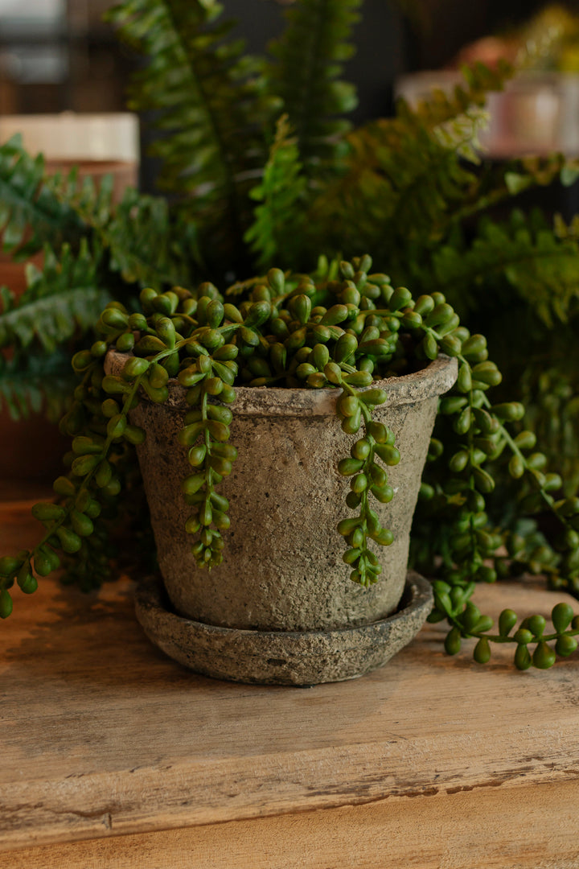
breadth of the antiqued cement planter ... 137mm
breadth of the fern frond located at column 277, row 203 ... 28mm
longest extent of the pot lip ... 130mm
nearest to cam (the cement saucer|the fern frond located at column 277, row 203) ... the cement saucer
